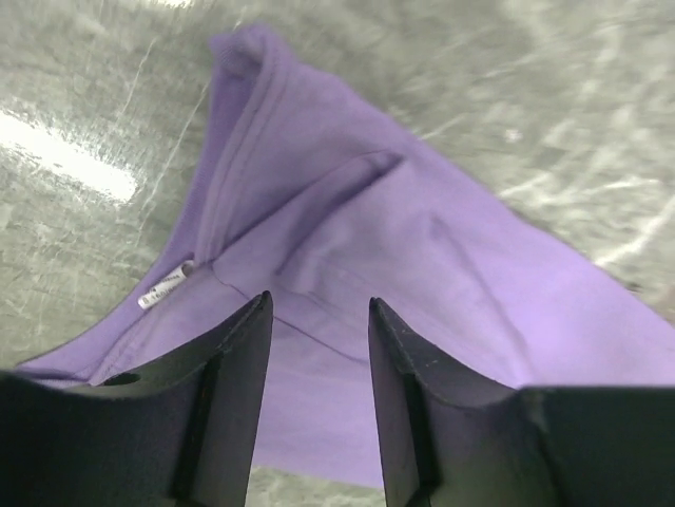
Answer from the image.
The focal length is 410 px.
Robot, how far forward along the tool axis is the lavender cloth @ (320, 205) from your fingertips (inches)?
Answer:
2.3 inches
